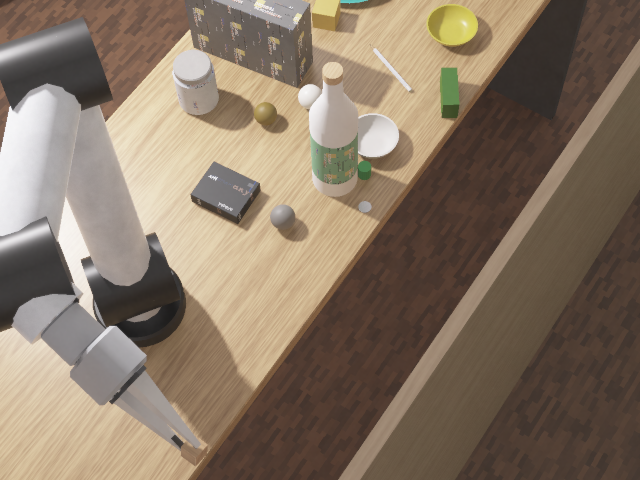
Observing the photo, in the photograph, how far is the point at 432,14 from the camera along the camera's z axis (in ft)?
6.749

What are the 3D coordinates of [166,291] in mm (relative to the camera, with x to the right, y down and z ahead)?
(-228, 76, 1706)

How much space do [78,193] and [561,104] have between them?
5.071 ft

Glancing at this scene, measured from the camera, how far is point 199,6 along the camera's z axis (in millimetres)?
1942

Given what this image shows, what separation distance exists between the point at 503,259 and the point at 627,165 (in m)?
0.788

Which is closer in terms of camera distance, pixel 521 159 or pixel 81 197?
pixel 81 197

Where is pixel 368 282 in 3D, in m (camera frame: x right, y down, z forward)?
(0.108, 0.094, 2.550)

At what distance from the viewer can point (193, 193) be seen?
1.893 metres

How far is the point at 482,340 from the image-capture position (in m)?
1.565

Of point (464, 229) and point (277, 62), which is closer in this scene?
point (277, 62)

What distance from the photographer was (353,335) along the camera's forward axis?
98.09 inches

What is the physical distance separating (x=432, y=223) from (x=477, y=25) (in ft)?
2.202

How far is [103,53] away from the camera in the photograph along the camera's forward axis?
9.388 feet

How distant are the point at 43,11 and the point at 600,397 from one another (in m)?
1.665

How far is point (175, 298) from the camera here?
173.0 centimetres

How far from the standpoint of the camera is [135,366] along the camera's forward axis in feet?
4.214

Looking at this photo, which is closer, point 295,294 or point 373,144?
point 295,294
